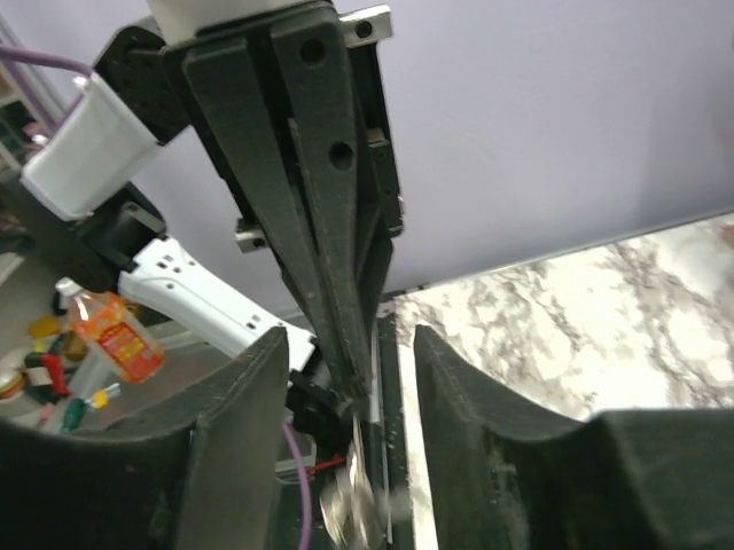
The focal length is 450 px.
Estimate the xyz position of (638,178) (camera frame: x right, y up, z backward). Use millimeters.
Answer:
(403, 149, -670)

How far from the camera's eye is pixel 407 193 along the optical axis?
2.225 feet

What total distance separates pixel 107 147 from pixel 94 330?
484mm

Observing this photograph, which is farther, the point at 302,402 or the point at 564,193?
the point at 564,193

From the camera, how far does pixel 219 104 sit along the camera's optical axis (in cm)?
13.4

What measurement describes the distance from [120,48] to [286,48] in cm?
16.2

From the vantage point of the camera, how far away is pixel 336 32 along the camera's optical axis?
0.13 m

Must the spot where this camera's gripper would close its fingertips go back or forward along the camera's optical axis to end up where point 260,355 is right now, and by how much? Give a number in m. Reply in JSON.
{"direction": "back", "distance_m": 0.035}

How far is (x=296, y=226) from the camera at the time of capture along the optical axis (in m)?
0.15

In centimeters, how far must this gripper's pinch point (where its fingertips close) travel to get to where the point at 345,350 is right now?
1.2

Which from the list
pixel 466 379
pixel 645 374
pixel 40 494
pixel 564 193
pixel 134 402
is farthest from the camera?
pixel 134 402

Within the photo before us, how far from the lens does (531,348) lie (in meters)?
0.58

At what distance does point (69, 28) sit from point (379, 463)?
25.01 inches

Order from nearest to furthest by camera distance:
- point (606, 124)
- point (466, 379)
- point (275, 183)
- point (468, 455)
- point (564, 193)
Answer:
point (468, 455), point (466, 379), point (275, 183), point (606, 124), point (564, 193)

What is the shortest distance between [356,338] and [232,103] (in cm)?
8.5

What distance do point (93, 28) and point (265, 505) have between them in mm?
634

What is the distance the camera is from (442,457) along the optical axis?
0.09 meters

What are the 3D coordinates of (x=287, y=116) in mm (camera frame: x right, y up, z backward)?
(-27, 53, -147)

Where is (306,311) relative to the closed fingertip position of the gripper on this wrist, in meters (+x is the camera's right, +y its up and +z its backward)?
(-0.016, 0.008, -0.007)

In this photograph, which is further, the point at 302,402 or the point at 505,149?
the point at 505,149

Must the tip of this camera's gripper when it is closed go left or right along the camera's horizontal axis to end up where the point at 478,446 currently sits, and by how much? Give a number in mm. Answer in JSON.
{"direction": "right", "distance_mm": 20}

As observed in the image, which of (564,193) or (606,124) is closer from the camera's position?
(606,124)

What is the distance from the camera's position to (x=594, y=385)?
1.675 ft

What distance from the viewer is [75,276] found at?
424 millimetres

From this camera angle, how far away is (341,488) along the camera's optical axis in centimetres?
50.6

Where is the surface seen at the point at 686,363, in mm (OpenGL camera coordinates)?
(353, -96, -496)

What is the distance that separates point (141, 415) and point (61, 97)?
2.157 ft
